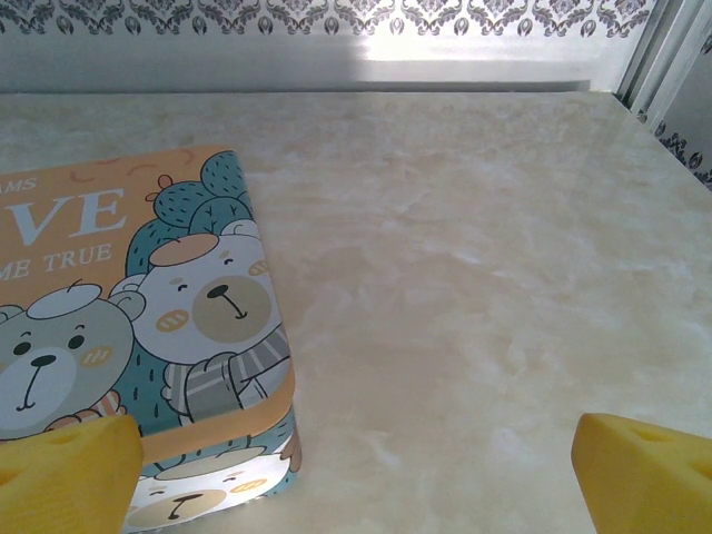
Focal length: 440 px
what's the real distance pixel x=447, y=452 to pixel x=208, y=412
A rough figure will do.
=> 4 in
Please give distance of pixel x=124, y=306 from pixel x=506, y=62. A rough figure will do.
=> 17 in
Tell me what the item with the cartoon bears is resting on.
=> It is resting on a beige marbled surface.
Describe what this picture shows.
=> A box decorated with cartoon bears sits on the left of a beige marbled surface, with two yellow gripper fingers at the bottom edges and a patterned wall behind.
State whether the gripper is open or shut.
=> Open
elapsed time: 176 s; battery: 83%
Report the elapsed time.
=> The elapsed time is 176 s.
